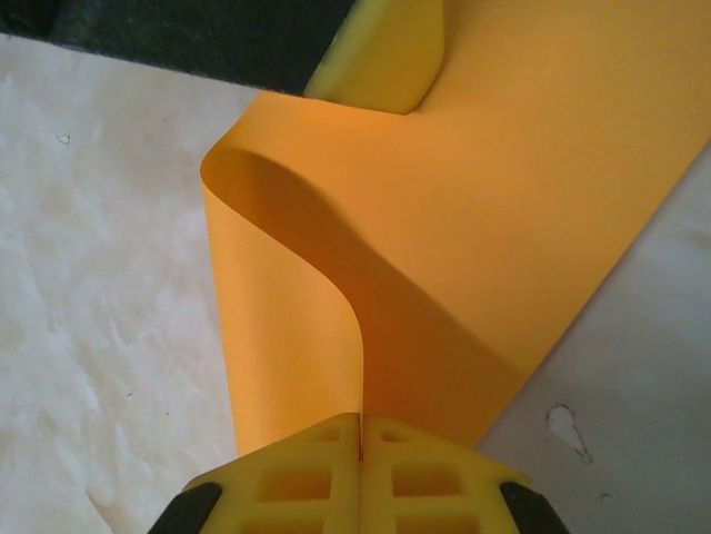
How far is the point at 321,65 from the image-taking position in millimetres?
69

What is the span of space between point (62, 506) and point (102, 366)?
52mm

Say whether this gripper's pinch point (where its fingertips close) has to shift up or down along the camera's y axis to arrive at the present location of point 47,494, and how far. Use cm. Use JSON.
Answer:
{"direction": "down", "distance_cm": 4.2}

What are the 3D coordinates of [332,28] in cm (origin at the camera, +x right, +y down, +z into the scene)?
(-0.4, -3.7, 6.7)

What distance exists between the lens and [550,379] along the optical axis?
0.090m

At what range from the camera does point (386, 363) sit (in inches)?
3.97

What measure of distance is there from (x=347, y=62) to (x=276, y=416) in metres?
0.081

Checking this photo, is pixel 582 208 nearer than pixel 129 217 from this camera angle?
Yes

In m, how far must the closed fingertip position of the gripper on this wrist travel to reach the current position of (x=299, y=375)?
0.022

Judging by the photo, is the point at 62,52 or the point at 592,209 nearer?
the point at 592,209

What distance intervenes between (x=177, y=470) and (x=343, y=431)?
0.075m

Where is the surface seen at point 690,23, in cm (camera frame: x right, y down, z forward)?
(6.3, -4.7, 8.2)

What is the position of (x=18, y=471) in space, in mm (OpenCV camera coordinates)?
(-123, 72, 158)

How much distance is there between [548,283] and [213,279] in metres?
0.088

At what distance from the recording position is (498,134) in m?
0.094

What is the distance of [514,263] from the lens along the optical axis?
0.301 ft

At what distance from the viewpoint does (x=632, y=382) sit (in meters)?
0.084

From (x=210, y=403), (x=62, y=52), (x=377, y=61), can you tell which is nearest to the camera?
(x=377, y=61)

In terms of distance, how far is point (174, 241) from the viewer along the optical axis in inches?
5.21

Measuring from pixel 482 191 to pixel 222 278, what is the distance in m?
0.068

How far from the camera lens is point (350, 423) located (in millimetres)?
84

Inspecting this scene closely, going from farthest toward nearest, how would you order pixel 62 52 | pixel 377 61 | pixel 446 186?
pixel 62 52
pixel 446 186
pixel 377 61

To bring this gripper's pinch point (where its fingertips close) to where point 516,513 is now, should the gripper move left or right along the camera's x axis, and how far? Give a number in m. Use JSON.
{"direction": "right", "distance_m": 0.020}

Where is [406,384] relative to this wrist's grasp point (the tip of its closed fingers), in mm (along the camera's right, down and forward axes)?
(11, -10, 6)

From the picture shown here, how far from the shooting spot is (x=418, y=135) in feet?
0.331

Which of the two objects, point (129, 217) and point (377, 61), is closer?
point (377, 61)

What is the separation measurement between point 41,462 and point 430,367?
146mm
